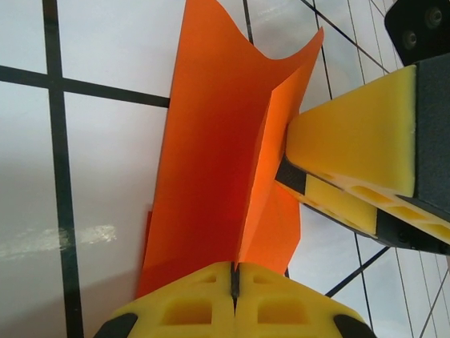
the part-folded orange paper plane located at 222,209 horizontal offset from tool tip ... Left by 0.2 in
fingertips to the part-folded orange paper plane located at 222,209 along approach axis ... 1.4 in
